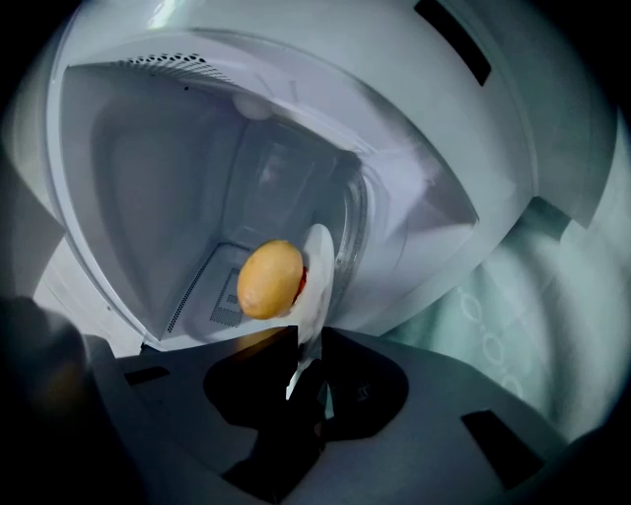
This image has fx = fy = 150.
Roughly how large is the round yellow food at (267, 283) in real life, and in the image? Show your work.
True span ≈ 8.0 cm
Opposite edges: (258, 318), (280, 240)
Span in the image = √((280 - 258)² + (318 - 240)²) = 81 px
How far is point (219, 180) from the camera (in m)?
0.221
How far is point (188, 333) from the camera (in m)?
0.169
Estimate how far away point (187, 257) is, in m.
0.221
